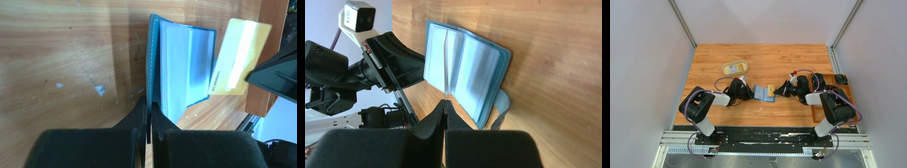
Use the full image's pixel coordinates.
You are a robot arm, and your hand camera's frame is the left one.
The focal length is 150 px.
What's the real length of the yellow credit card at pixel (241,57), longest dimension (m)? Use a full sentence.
The estimate for the length of the yellow credit card at pixel (241,57) is 0.086 m.
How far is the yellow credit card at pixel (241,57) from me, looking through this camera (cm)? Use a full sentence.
Relative to the camera, the yellow credit card at pixel (241,57) sits at a depth of 17.2 cm.
